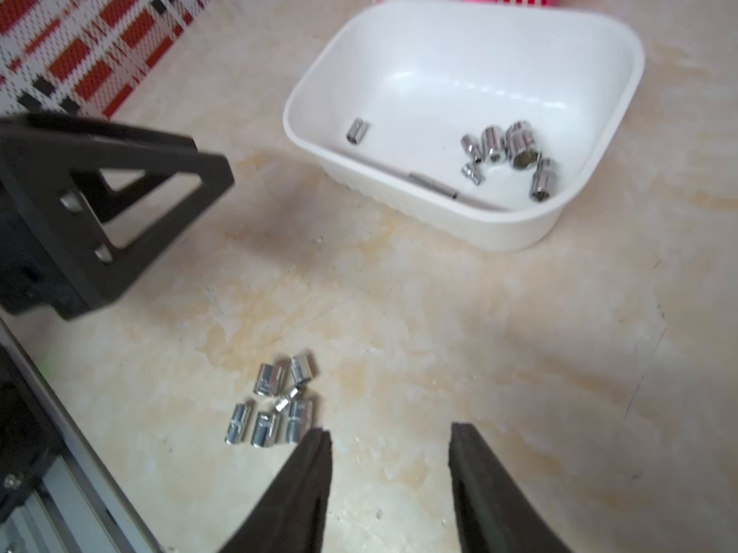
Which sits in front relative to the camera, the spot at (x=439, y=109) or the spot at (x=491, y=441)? spot at (x=491, y=441)
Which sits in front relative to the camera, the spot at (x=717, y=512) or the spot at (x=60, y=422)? spot at (x=717, y=512)
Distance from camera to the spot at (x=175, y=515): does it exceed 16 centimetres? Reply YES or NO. YES
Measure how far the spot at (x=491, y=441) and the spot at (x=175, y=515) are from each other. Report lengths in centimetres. 23.8
